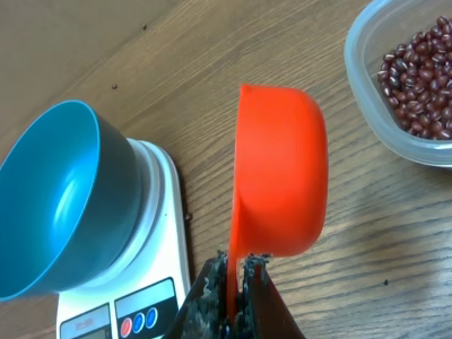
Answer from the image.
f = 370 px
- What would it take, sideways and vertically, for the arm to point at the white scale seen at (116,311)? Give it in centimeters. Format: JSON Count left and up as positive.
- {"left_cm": 10.6, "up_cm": -18.1}
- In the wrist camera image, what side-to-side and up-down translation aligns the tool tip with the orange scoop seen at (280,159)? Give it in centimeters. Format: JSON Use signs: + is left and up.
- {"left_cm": -1.0, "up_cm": 2.8}
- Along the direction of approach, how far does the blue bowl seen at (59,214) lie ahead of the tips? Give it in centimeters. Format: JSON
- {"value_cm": 23.4}
